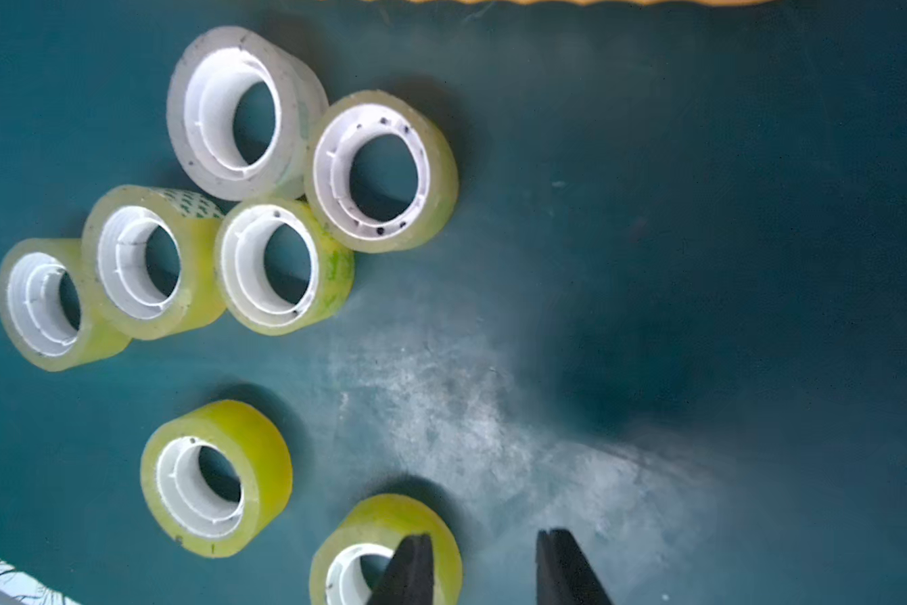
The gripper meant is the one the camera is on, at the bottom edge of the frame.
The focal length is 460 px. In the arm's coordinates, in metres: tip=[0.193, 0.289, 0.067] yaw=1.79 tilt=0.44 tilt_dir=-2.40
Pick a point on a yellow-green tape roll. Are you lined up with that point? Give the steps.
Yellow-green tape roll: pixel (45, 336)
Where the gripper would land: (515, 468)
Offset right in the picture ~ -0.175 m
Offset up in the picture ~ 0.038 m
Picture right, in the arm's axes = (cos(yaw), sin(yaw)) = (cos(1.79), sin(1.79)) = (-0.217, 0.976)
Picture up, in the arm's axes = (-sin(yaw), cos(yaw)) = (-0.976, -0.217)
Move = offset right * picture right + offset up * picture up = -0.175 * (-0.217, 0.976) + 0.038 * (-0.976, -0.217) = (0.001, -0.179) m
New position = tip + move = (0.193, 0.289) + (0.001, -0.179) = (0.194, 0.110) m
Distance to move = sqrt(0.001**2 + (-0.179)**2) = 0.179 m
Lined up (within 0.02 m)? 0.179 >= 0.02, so no
